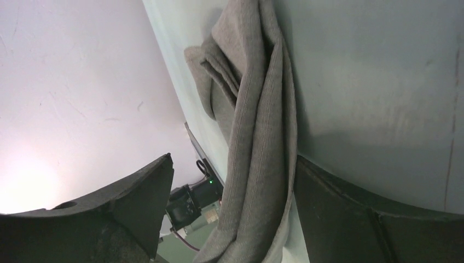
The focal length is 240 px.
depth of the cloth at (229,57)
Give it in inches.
Around 6.3 in
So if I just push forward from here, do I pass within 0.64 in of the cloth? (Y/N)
N
